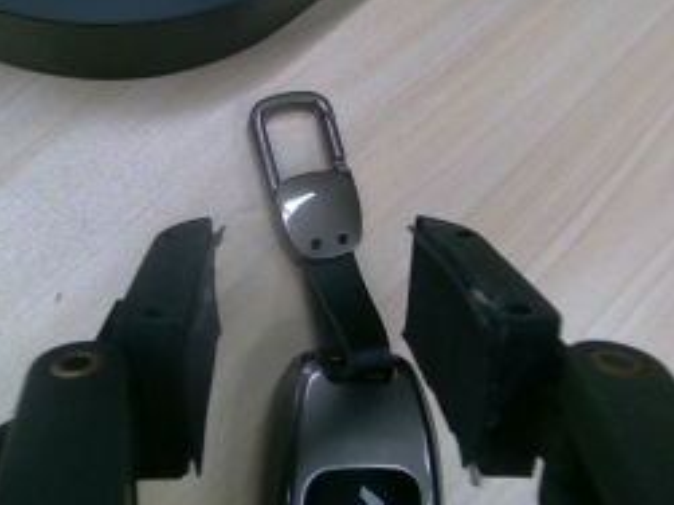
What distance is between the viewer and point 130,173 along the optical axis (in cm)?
13.6

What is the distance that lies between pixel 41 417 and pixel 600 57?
17.8 cm

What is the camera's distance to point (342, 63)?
15.5cm

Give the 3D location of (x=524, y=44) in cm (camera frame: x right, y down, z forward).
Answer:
(5.3, -6.0, 17.2)

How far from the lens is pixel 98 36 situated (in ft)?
0.369

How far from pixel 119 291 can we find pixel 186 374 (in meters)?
0.070

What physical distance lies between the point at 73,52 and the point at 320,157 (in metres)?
0.064

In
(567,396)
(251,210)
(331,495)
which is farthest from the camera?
(251,210)

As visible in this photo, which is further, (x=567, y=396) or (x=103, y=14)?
(x=103, y=14)

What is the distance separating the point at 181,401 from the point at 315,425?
0.193 feet

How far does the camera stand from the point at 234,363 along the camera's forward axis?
14.0 cm

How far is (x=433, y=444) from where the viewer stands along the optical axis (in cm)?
13.2

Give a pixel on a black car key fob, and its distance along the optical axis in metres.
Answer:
[353,452], 0.126 metres

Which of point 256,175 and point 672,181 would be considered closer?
point 256,175

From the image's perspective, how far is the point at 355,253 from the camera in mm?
151

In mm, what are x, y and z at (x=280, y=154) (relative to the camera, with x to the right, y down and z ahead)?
(-15, -25, 147)

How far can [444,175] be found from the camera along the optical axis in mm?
161

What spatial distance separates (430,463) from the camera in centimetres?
13.0
